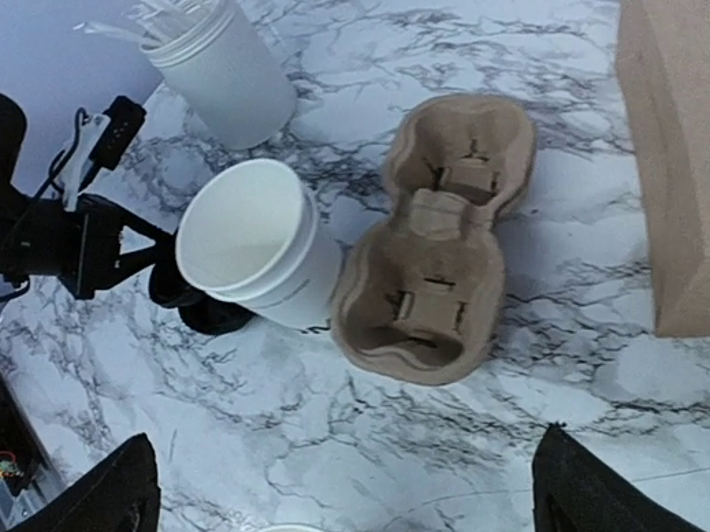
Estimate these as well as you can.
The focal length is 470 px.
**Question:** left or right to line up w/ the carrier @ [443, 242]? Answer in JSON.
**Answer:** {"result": "right"}

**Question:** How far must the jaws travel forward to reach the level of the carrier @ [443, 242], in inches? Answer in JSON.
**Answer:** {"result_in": 7.9}

